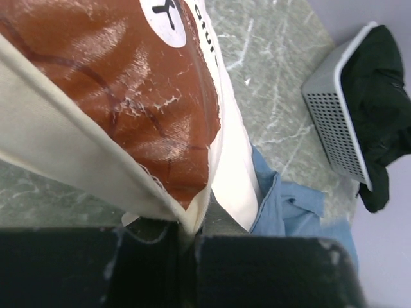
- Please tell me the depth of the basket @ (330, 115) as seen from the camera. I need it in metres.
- 0.557 metres
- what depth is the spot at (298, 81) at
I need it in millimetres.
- 583 millimetres
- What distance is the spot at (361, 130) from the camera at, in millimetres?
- 537 millimetres
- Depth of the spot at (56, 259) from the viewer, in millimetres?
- 31 millimetres
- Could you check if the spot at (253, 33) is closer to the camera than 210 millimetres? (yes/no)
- no
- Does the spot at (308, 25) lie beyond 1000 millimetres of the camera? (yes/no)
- no
